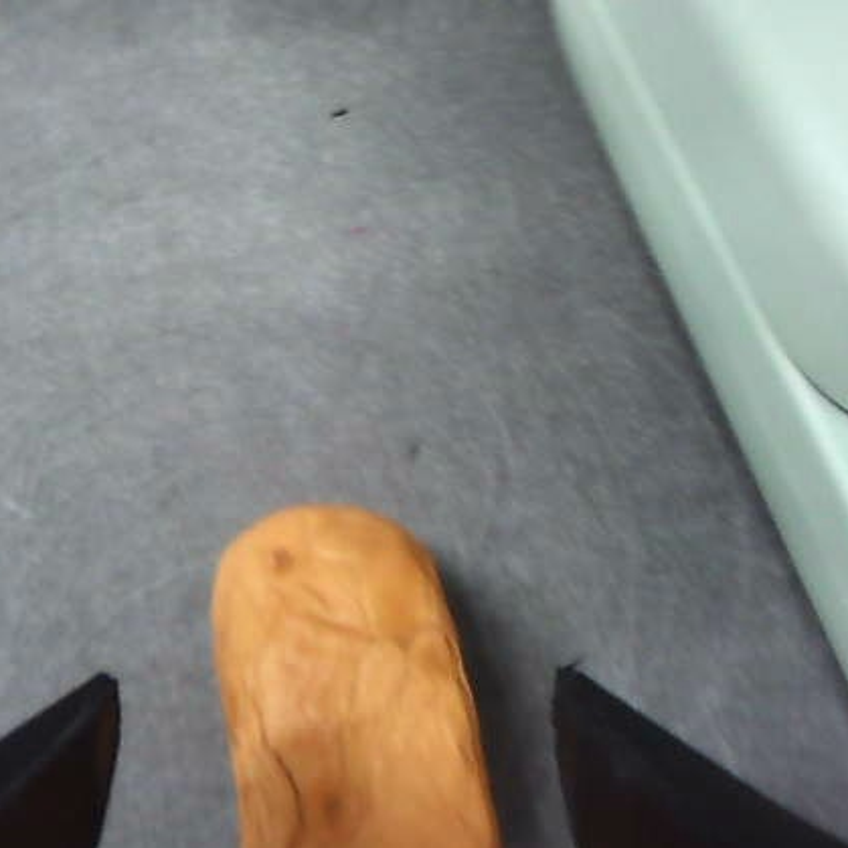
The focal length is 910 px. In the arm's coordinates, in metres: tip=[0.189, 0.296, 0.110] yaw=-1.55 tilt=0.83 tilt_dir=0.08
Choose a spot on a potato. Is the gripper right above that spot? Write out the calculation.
Potato: at (365, 808)
Where the gripper would land: (352, 752)
Error right in the image ≈ 0.002 m
Error up in the image ≈ -0.009 m
Image right, in the arm's axes = (cos(yaw), sin(yaw)) = (cos(-1.55), sin(-1.55)) = (0.021, -1.000)
Image up, in the arm's axes = (-sin(yaw), cos(yaw)) = (1.000, 0.021)
Move = error right · image right + error up · image up = 0.002 · (0.021, -1.000) + (-0.009) · (1.000, 0.021) = (-0.009, -0.002) m
Goal = tip + move = (0.189, 0.296) + (-0.009, -0.002) = (0.180, 0.294) m
Length of the move = √((-0.009)² + (-0.002)²) = 0.009 m
Lined up (within 0.02 m)? 0.009 < 0.02, so yes
